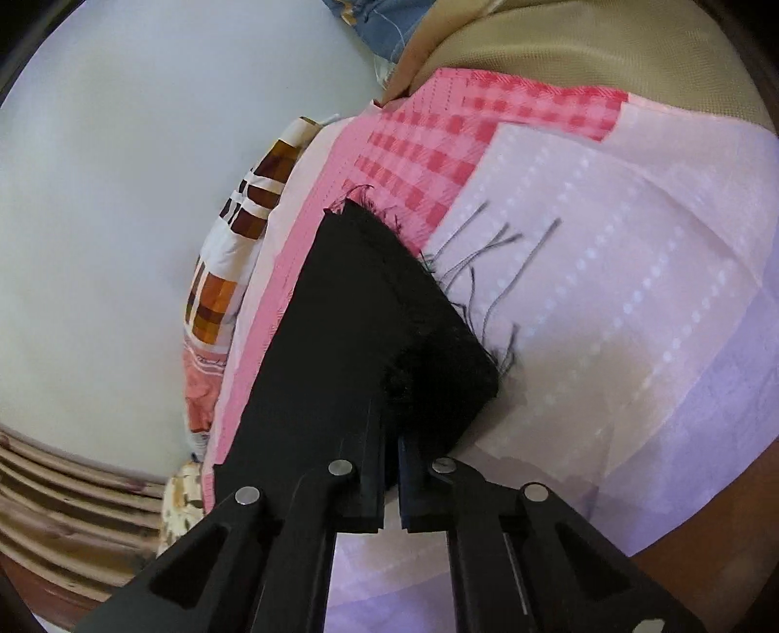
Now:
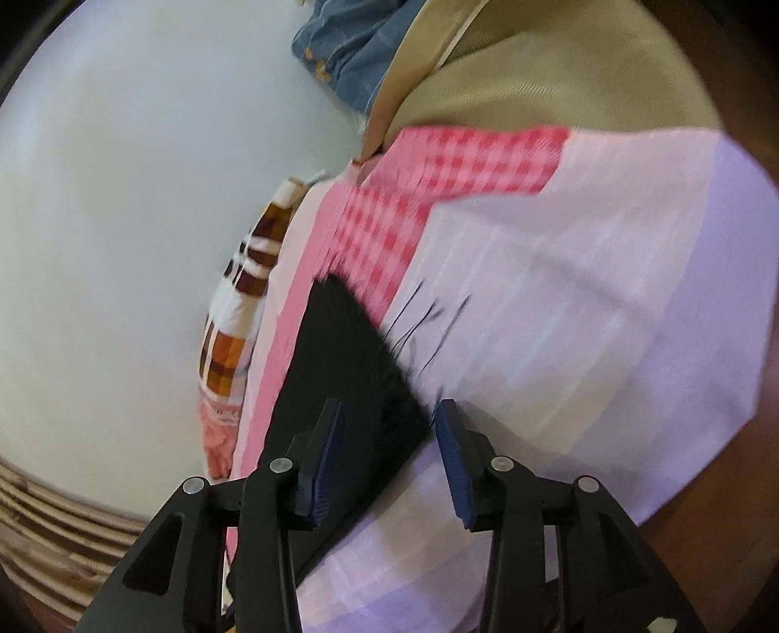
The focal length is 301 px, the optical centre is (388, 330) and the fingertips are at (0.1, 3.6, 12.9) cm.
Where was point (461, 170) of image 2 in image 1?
[504, 114]
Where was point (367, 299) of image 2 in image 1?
[400, 226]
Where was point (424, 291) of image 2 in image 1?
[490, 212]
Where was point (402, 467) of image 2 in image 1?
[465, 433]
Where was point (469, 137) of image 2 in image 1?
[515, 84]
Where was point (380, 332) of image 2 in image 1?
[421, 260]
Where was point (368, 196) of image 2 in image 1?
[405, 120]
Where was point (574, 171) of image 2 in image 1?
[639, 130]
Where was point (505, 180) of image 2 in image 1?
[559, 125]
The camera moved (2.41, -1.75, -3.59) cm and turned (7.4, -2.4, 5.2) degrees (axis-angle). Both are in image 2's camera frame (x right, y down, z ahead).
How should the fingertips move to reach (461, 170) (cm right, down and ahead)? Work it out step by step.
Same point in image 1: (504, 114)
Lens distortion: too large to triangulate
Estimated depth ≈ 25.0 cm
Right of the camera ≈ 6.9 cm
Down from the camera ≈ -15.2 cm
Offset = (right, down, depth) − fingertips = (6.9, -15.2, 25.0) − (0.1, 3.6, 12.9) = (6.8, -18.8, 12.1) cm
Between the fingers? no
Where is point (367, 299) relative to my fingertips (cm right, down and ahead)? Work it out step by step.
Same point in image 1: (400, 226)
Lens distortion: small
With the camera's turn undone = (400, 226) rotated by (-7.4, 2.4, -5.2) degrees = (405, 266)
Shift in x = 405 − 367 = 38 px
Pixels from centre = 405 − 388 = 17 px
Depth = (focal length × move right − pixels from centre × move ahead) / shift = (301 × 2.41 − 17 × (-3.59)) / 38 = (725.41 − (-61.03)) / 38 = 786.44 / 38 = 20.7 cm
Right of the camera = (x − centre x) × depth / focal length = (367 − 388) × 20.7 / 301 = -1.4 cm
Down from the camera = (y − centre y) × depth / focal length = (299 − 330) × 20.7 / 301 = -2.1 cm
Offset = (right, down, depth) − fingertips = (-1.4, -2.1, 20.7) − (0.1, 3.6, 12.9) = (-1.5, -5.7, 7.8) cm
Between the fingers? no
